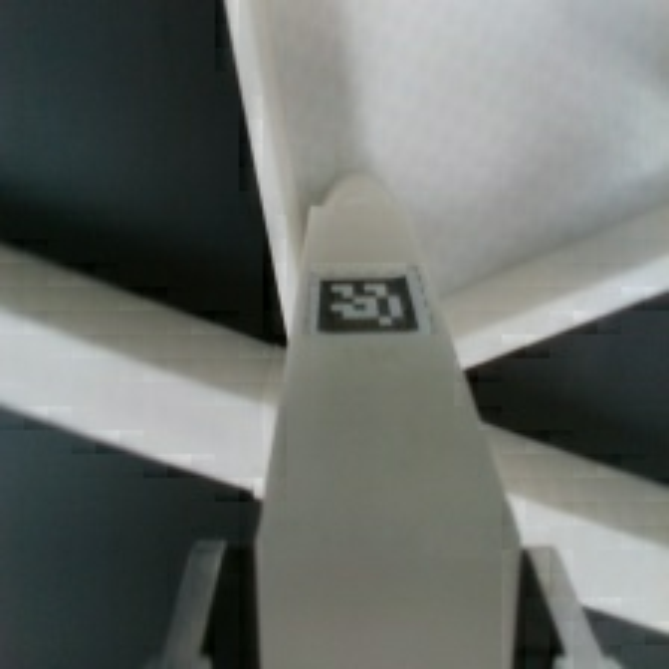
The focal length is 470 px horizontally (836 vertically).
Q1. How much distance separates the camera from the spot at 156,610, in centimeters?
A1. 22.5 centimeters.

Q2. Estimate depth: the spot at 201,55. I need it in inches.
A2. 6.8 inches.

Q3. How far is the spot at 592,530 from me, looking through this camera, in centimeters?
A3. 17.3 centimeters.

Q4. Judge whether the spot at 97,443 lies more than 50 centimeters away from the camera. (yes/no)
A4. No.

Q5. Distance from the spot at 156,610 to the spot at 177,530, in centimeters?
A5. 2.9 centimeters.

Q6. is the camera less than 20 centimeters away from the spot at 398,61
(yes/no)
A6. Yes.

